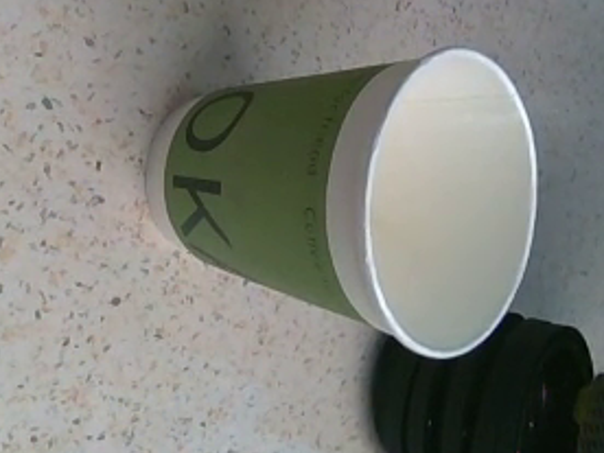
Q1. does point (128, 228) sit closer to the lens than the cup near (320, 208) does
A1. No.

Q2. Say the depth of point (169, 1). Give it in meters. No need to be exact. Just the number.
A2. 0.30

Q3. Tell me the distance from the viewpoint to point (602, 403). Give it in meters. No need to be exact. Just the number.
A3. 0.10

Q4. Where along the depth axis is point (329, 117), counting from the camera (meters)? No need to be exact. Just the number.
A4. 0.24

